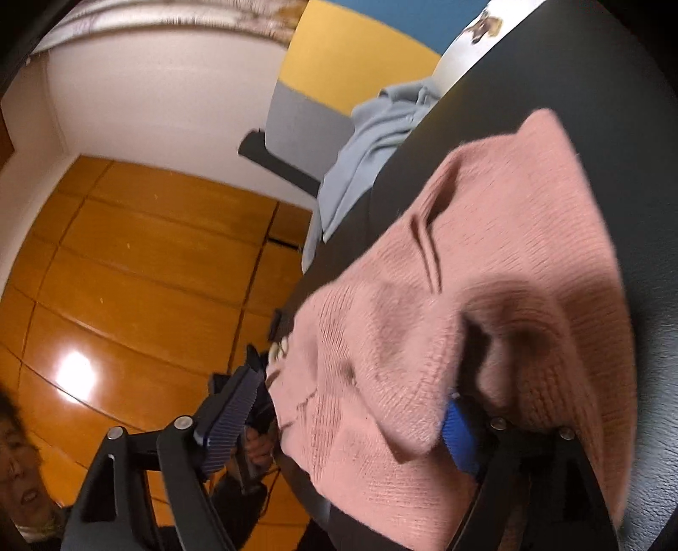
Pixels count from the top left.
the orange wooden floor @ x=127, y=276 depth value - 1.100m
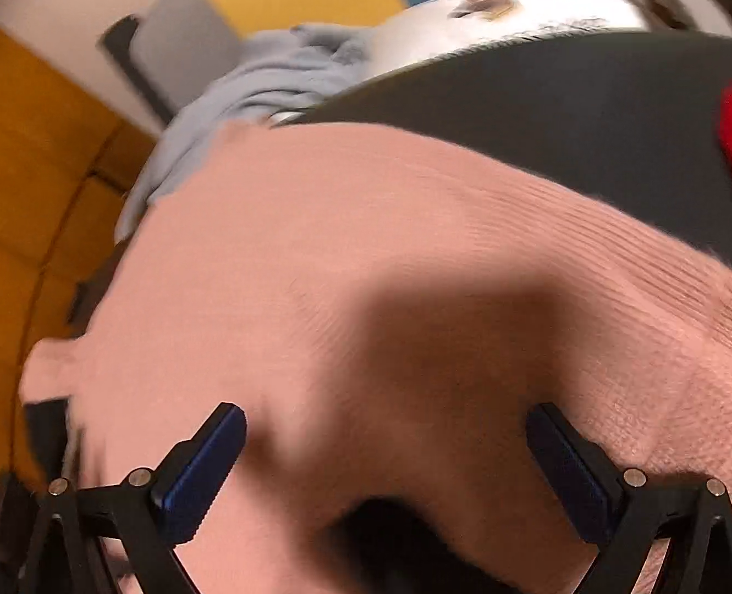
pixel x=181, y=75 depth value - 0.770m
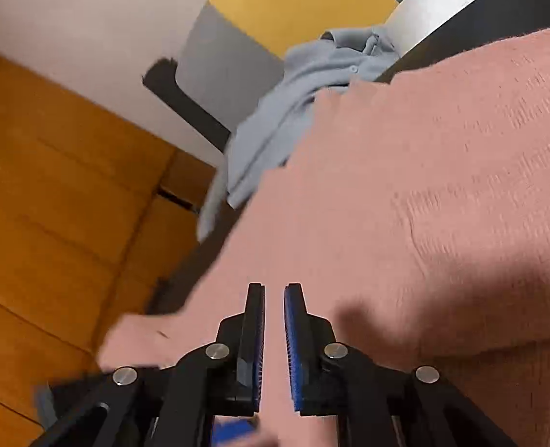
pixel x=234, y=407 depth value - 0.069m
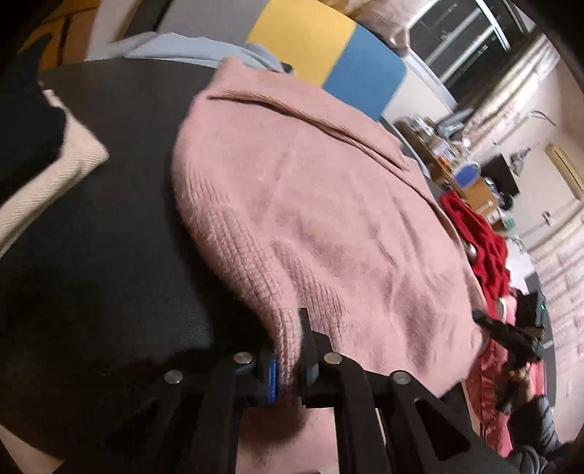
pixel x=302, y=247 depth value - 0.155m
